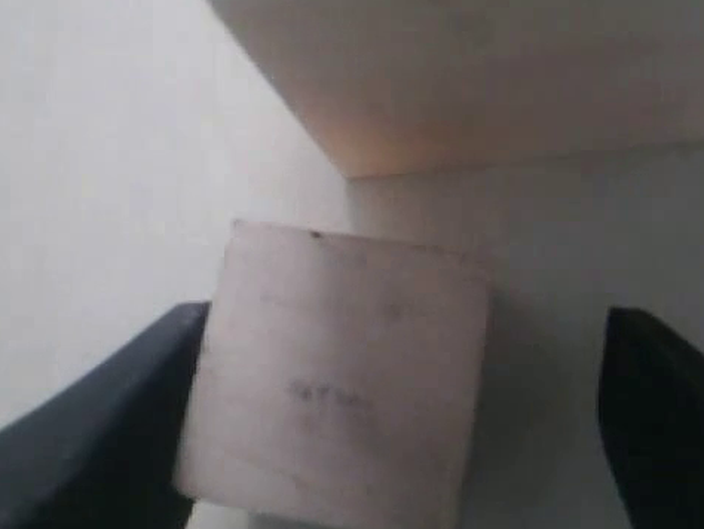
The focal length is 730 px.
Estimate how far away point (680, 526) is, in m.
0.091
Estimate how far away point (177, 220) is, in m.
0.151
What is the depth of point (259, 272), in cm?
10.6
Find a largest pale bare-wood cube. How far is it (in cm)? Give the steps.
Position in the image: (330, 413)
Edge pixels: (312, 521), (361, 239)
Span in pixels = √((361 − 312)² + (521 − 239)²) = 286 px
Real span ≈ 3.7 cm
Distance from the camera = focal length × real span / span in pixels = 730 × 3.7 / 286 = 9.4 cm
